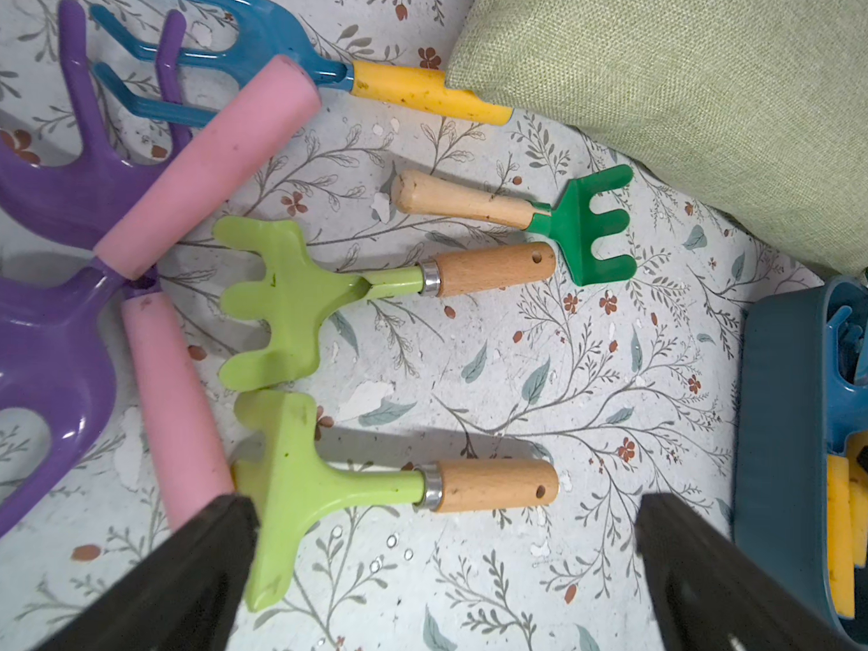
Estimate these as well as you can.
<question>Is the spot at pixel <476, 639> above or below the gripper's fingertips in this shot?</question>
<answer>below</answer>
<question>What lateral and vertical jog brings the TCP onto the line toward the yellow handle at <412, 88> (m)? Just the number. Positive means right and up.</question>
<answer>-0.024, 0.068</answer>
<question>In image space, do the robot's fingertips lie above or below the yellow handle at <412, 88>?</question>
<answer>below</answer>
